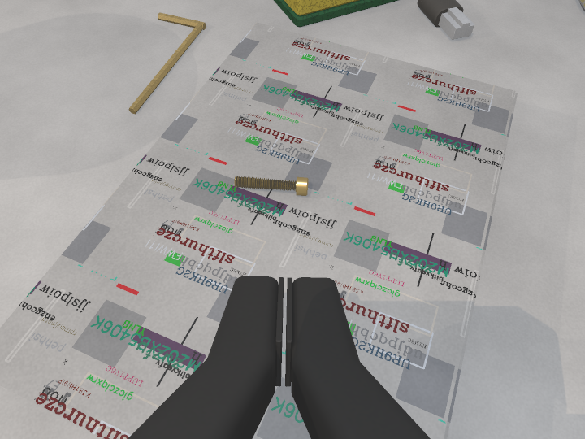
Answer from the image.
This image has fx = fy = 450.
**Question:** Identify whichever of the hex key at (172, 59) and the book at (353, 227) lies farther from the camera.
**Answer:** hex key

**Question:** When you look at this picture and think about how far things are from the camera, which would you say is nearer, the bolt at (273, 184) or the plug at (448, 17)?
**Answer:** bolt

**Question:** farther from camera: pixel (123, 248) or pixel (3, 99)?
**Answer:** pixel (3, 99)

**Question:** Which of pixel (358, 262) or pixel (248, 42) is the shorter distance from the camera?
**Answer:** pixel (358, 262)

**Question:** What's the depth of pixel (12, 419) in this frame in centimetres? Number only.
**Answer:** 13.1

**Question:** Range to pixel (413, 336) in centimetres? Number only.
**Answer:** 12.5

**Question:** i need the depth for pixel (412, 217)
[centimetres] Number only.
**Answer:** 14.8

